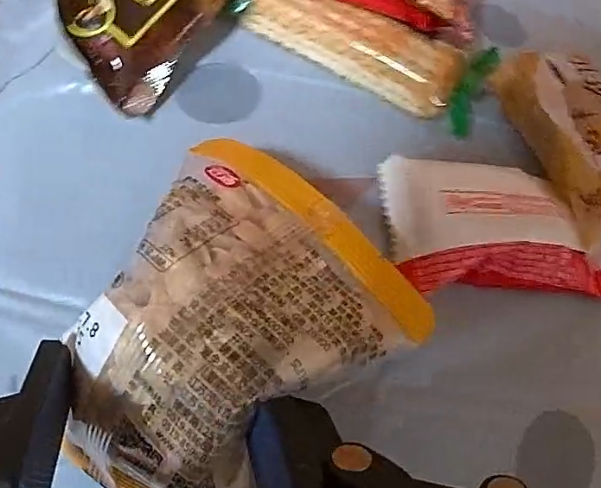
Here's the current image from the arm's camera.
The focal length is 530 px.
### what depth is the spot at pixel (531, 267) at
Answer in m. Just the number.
0.159

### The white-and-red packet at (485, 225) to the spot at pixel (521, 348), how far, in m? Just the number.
0.041

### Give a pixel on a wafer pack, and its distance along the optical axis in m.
(354, 36), 0.188m

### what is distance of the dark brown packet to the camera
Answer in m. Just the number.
0.171

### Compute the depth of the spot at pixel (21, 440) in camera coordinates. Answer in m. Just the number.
0.075

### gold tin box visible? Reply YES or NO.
NO

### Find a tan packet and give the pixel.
(579, 139)

